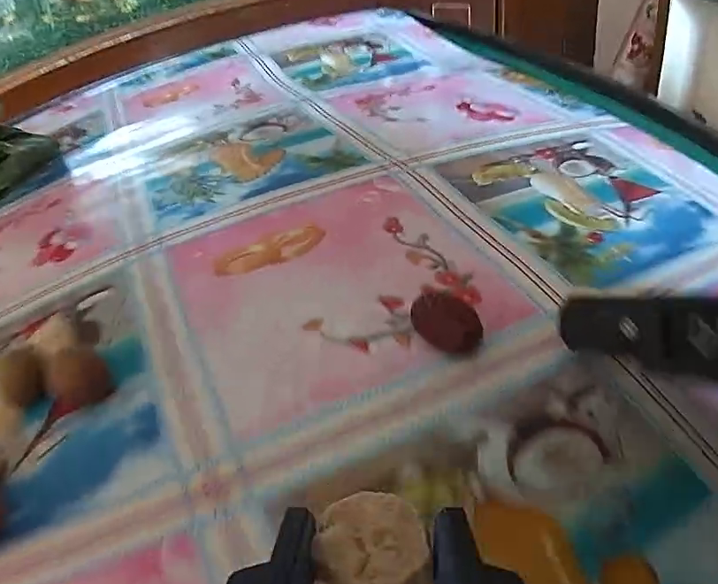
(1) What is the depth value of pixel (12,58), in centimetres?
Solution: around 97.4 cm
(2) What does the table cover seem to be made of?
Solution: It seems to be made of shiny plastic or vinyl.
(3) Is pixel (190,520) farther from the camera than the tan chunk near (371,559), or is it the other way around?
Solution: pixel (190,520)
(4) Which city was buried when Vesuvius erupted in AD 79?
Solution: Pompeii was buried by the eruption, along with nearby towns such as Herculaneum.
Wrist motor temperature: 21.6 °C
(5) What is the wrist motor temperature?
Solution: The wrist motor temperature is 21.6 °C.
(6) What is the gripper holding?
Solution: A rough tan chunk
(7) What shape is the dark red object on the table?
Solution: Oval
